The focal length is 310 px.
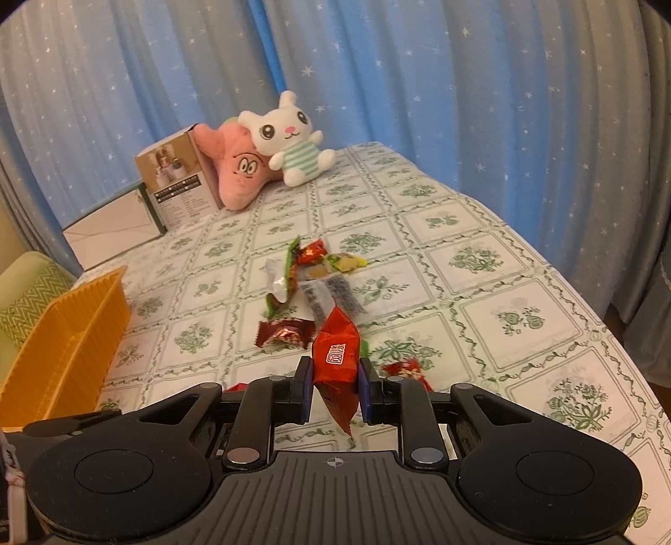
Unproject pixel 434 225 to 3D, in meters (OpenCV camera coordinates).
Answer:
(0.120, -0.078, 0.358)

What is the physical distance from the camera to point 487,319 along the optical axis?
0.765 ft

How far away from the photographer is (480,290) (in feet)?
0.847

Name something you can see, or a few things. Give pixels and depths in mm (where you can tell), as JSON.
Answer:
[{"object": "small box", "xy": [176, 184], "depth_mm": 558}, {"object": "red snack packet", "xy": [336, 356], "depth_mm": 141}, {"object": "flat open box", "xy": [113, 226], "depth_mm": 562}, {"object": "orange tray", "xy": [63, 347]}, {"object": "dark red candy", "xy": [285, 331], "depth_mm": 263}]

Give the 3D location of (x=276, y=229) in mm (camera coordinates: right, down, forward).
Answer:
(-82, -88, 443)

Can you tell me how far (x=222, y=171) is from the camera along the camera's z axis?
56.9 centimetres

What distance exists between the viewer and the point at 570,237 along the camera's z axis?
2.803ft

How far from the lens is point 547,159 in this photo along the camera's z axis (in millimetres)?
722

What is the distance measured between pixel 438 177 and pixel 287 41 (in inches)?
21.30

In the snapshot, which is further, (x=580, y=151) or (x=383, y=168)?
(x=580, y=151)

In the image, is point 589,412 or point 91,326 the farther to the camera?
point 91,326

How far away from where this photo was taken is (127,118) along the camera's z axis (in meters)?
0.722

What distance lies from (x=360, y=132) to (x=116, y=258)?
2.178 feet

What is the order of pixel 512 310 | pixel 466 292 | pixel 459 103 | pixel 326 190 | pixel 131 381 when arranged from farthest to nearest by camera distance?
pixel 459 103, pixel 326 190, pixel 131 381, pixel 466 292, pixel 512 310

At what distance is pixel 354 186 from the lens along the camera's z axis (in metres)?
0.499

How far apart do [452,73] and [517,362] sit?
0.746 meters

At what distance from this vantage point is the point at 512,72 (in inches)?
21.92

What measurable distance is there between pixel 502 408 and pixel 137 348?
38.6 cm
